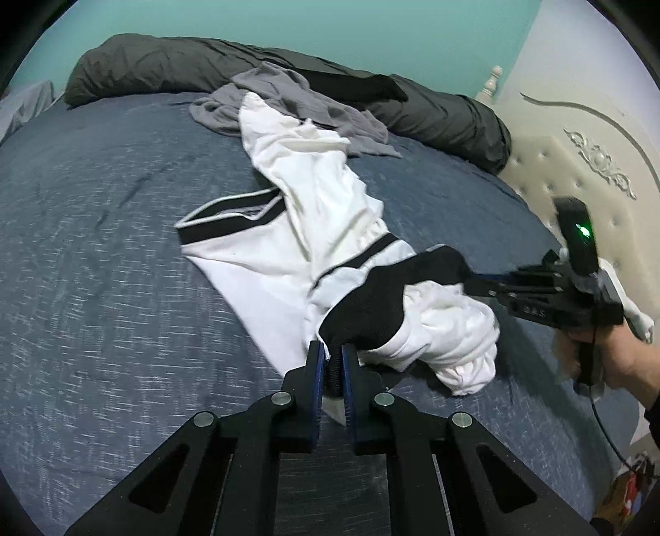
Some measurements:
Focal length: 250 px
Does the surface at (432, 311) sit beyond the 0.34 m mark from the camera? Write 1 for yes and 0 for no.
0

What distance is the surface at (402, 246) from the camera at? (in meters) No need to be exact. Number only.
0.23

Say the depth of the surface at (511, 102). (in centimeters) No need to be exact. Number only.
73

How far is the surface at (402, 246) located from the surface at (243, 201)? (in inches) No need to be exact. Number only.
6

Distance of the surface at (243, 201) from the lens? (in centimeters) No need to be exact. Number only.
24

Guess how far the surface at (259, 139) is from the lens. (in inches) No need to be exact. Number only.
12

